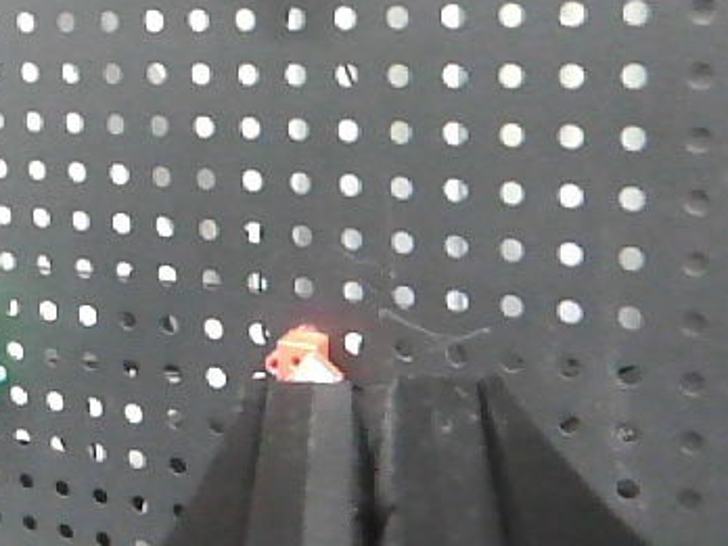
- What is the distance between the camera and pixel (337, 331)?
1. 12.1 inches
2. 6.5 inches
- 1
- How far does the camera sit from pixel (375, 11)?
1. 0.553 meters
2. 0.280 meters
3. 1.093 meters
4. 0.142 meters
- 2
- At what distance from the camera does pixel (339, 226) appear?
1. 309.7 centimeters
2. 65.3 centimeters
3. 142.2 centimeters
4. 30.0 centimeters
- 4
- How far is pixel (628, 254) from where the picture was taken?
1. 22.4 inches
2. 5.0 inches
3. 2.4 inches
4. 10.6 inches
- 4
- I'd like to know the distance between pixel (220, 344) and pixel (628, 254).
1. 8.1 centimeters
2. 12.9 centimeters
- 2
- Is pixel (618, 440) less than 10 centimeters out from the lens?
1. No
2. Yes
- 1
